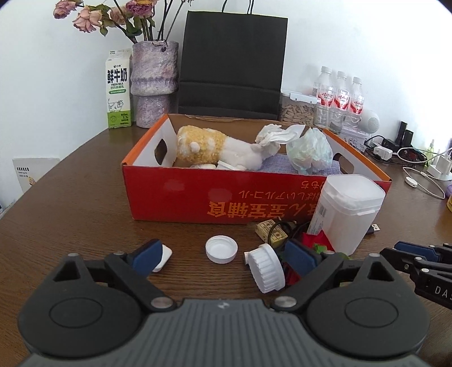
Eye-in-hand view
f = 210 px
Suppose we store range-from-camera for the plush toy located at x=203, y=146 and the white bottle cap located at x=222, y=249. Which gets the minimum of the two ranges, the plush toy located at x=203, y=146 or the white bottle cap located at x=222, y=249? the white bottle cap
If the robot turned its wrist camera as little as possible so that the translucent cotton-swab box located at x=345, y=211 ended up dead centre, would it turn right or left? right
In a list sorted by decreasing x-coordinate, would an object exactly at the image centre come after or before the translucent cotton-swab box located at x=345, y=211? after
